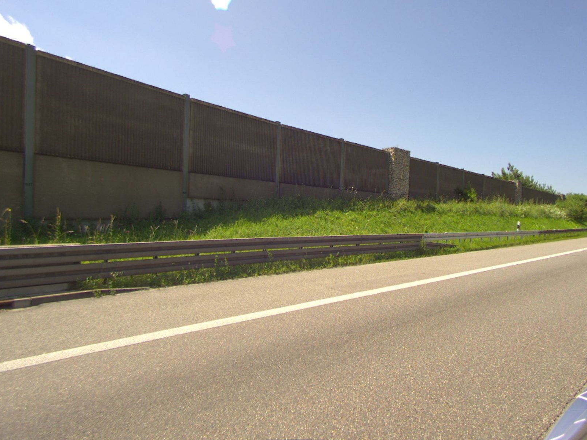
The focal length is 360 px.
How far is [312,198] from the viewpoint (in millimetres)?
17931

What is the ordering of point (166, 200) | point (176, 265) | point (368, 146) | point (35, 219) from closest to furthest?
1. point (176, 265)
2. point (35, 219)
3. point (166, 200)
4. point (368, 146)

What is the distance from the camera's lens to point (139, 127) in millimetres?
12402

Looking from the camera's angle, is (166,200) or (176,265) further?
(166,200)

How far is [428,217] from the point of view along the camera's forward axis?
76.4ft

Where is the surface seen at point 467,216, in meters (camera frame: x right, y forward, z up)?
(13.10, 27.33, 0.24)

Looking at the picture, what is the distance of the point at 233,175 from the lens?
15639 mm

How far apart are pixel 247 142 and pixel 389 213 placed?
30.9 feet

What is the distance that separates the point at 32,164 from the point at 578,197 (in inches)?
2715

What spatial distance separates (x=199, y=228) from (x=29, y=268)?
20.6 feet

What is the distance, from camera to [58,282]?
678cm

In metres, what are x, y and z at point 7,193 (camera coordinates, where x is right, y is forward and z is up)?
(-7.51, 9.65, 0.67)

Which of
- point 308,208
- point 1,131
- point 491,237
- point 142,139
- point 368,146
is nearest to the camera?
point 1,131

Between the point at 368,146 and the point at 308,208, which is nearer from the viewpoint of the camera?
the point at 308,208

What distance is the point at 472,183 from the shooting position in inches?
1279

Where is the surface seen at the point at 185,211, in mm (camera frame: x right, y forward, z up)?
(-4076, 13760, 311)

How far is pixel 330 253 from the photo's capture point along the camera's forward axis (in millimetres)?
11330

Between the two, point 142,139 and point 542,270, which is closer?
point 542,270

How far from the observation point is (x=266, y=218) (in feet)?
47.9

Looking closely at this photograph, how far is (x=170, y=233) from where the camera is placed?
11669mm

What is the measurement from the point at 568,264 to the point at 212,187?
13.0m

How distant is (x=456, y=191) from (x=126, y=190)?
27612 millimetres

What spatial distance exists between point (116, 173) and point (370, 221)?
12071mm
